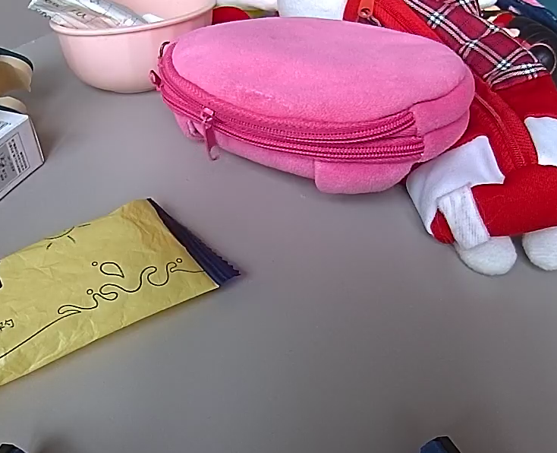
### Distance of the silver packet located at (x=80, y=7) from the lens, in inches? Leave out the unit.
7.6

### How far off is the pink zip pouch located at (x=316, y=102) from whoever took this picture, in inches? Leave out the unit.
5.7

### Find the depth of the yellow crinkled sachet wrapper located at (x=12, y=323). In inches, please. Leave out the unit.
4.5

